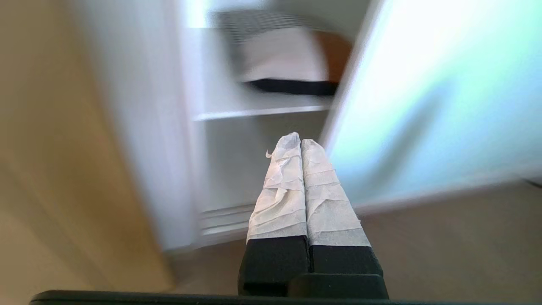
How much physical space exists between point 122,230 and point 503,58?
1070 mm

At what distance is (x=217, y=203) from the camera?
105.9cm

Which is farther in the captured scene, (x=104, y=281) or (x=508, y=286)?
(x=508, y=286)

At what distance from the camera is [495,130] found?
3.582 feet

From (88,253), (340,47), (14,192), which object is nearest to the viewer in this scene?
(14,192)

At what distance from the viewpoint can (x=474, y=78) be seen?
79.3cm

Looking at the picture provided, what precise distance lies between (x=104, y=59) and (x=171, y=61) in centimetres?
9.6

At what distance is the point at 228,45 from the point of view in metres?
0.91

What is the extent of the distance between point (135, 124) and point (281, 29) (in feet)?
1.66

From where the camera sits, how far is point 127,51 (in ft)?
1.36

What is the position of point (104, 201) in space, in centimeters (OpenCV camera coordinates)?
(-29.3, 7.9, 48.1)

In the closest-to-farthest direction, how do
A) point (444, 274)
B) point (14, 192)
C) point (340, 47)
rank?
point (14, 192)
point (340, 47)
point (444, 274)

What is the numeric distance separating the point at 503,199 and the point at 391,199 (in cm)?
67.9

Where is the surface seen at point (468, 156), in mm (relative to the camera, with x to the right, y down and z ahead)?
(872, 0, 1201)

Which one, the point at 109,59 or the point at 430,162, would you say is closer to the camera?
the point at 109,59

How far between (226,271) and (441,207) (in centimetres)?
105.3

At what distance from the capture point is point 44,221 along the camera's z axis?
46.8 cm

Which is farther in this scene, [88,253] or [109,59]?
[88,253]

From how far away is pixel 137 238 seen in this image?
23.58 inches

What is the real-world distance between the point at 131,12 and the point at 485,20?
0.76m

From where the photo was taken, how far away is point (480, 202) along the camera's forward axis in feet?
4.49

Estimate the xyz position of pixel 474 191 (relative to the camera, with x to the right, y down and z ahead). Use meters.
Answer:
(1.056, 0.184, 1.412)

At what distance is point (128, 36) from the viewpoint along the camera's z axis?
401 millimetres
